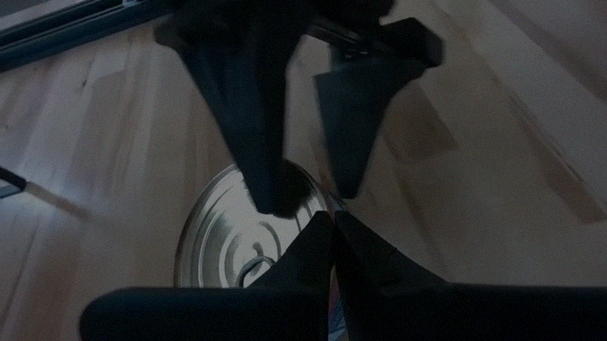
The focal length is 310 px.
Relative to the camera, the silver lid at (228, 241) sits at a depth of 13.4cm.
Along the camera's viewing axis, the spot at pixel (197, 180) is 22.4cm out.
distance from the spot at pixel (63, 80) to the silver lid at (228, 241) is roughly 35.8cm
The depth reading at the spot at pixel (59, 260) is 21.4cm.
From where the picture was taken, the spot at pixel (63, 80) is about 35.3cm away.
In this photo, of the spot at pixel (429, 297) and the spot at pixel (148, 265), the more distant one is the spot at pixel (148, 265).
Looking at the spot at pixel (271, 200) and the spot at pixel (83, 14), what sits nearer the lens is the spot at pixel (271, 200).
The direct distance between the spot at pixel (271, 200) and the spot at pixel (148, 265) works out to 12.5cm.
